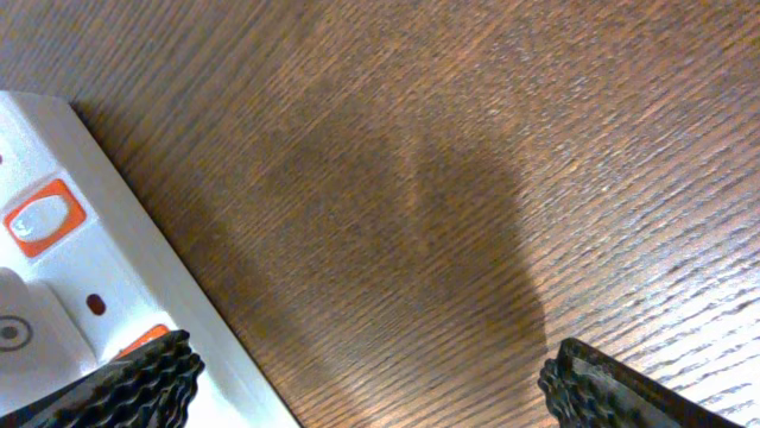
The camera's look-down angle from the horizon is 74°.
